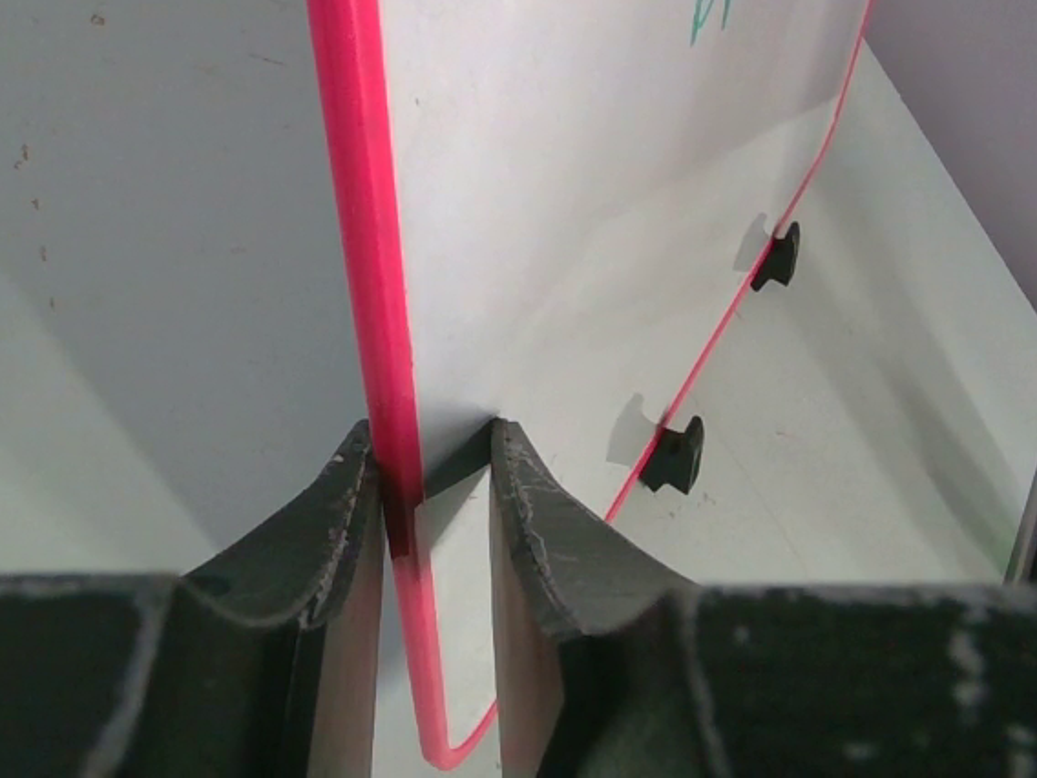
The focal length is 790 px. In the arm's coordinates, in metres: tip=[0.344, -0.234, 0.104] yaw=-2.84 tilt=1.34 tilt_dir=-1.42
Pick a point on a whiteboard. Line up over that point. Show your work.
Whiteboard: pixel (592, 55)
Where the gripper would land: (263, 529)
Offset right in the image ≈ 0.000 m
Offset up in the image ≈ 0.055 m
Image right, in the arm's axes = (cos(yaw), sin(yaw)) = (cos(-2.84), sin(-2.84)) = (-0.955, -0.297)
Image up, in the arm's axes = (-sin(yaw), cos(yaw)) = (0.297, -0.955)
Move = offset right · image right + offset up · image up = 0.000 · (-0.955, -0.297) + 0.055 · (0.297, -0.955) = (0.016, -0.053) m
Goal = tip + move = (0.344, -0.234) + (0.016, -0.053) = (0.360, -0.287) m
Distance to move = √(0.016² + (-0.053)²) = 0.055 m
Already lined up (within 0.02 m)? 0.055 ≥ 0.02, so no
